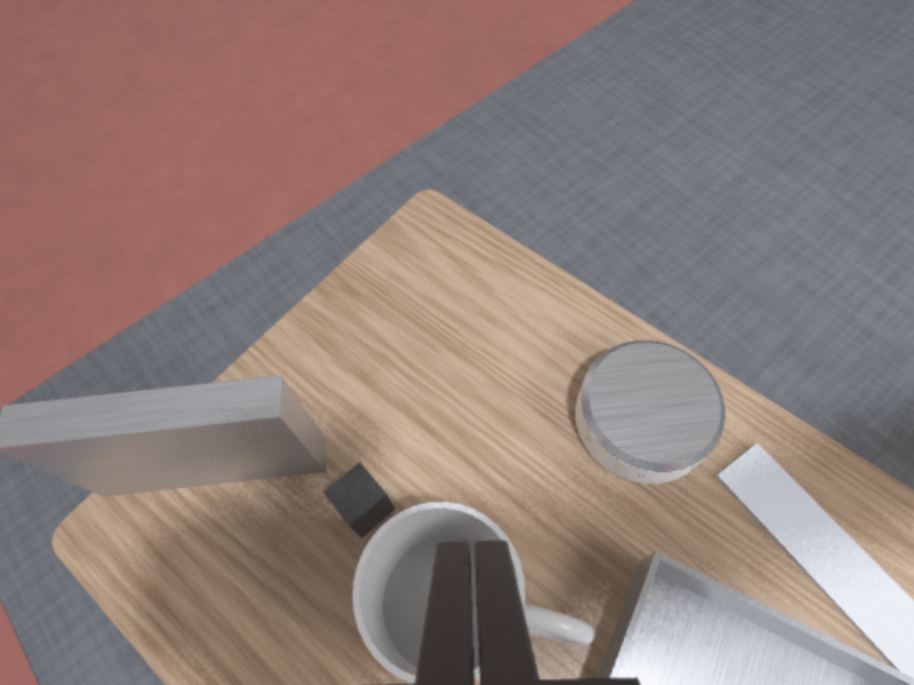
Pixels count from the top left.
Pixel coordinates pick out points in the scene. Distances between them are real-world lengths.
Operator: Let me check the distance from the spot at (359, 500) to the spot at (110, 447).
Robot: 0.130 metres
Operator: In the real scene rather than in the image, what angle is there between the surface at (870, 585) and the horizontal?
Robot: 0 degrees
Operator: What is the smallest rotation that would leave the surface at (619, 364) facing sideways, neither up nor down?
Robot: 90 degrees
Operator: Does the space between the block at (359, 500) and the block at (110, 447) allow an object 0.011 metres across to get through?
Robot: yes
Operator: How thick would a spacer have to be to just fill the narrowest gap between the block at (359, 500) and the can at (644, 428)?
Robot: 0.123 metres
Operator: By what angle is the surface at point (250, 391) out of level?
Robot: 0 degrees
